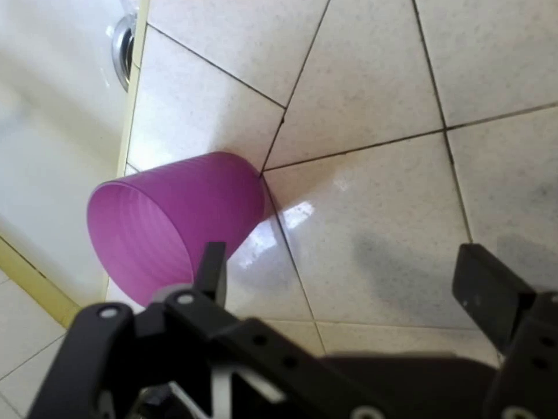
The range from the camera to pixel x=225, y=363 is 9.1 centimeters.
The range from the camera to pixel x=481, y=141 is 19.1 centimeters.
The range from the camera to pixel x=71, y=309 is 51.0 centimeters.
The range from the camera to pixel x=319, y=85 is 21.9 centimeters.
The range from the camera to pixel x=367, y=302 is 25.9 centimeters.
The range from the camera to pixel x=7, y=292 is 51.6 centimeters.
